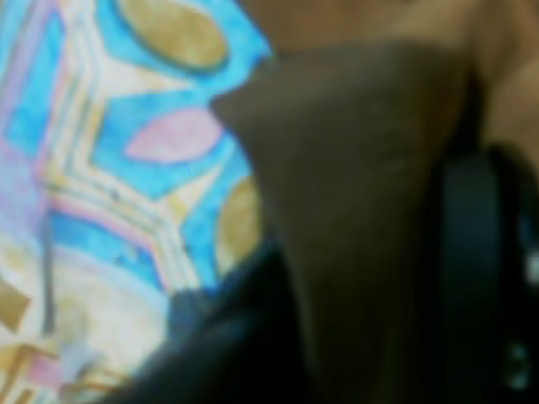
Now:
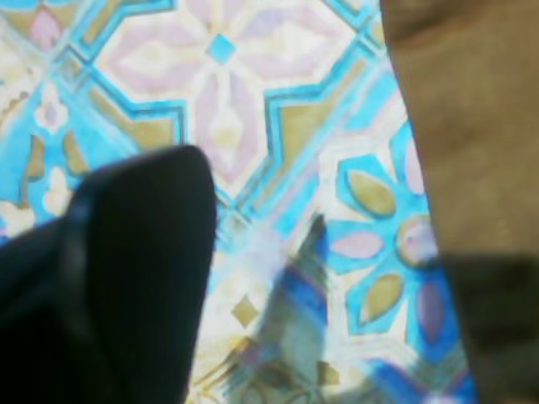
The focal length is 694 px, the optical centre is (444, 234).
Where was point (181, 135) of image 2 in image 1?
out of view
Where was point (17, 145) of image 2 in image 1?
out of view
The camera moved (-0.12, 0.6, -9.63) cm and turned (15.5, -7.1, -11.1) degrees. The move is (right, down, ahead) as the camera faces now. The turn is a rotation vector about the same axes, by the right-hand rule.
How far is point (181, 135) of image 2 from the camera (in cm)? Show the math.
In image 1: out of view, so can't triangulate
Depth ≈ 21.9 cm
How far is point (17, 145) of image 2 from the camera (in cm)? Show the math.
In image 1: out of view, so can't triangulate
Depth ≈ 23.0 cm
